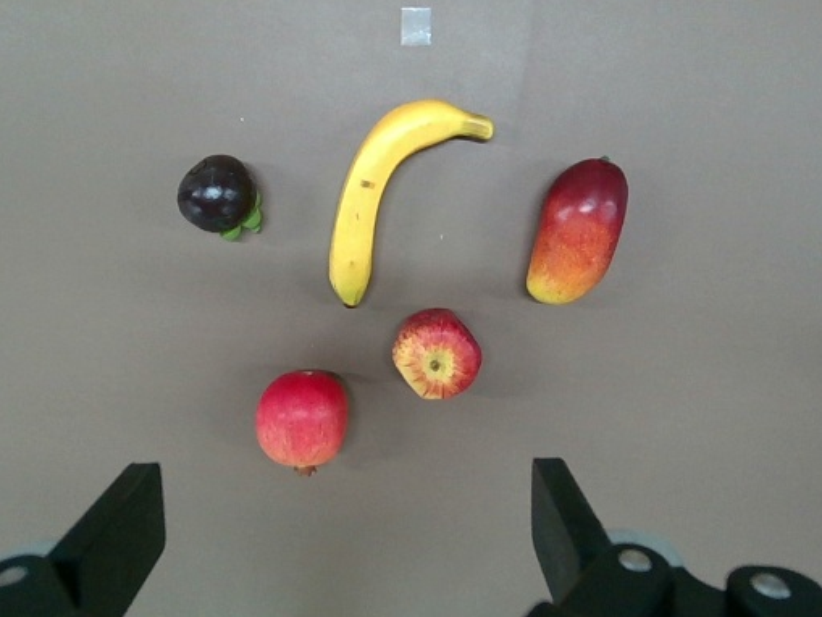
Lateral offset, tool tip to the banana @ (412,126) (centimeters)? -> Looks like 2.6 centimeters to the right.
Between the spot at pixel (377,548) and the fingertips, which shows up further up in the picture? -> In the picture, the fingertips appear further up.
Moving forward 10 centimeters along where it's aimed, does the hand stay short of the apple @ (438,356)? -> Yes
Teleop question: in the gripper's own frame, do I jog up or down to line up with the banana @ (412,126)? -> You'd move up.
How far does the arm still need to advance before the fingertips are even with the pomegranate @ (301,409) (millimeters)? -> 320 millimeters or so.
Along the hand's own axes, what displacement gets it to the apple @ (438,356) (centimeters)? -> Go 4.6 centimeters to the right, 5.7 centimeters down and 31.6 centimeters forward.
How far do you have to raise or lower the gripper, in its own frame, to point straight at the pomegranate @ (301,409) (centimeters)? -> Go 10.1 centimeters down.
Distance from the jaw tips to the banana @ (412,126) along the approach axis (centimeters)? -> 32.9 centimeters more.
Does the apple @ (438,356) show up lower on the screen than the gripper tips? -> No.
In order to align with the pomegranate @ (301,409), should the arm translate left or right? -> Easy: left.
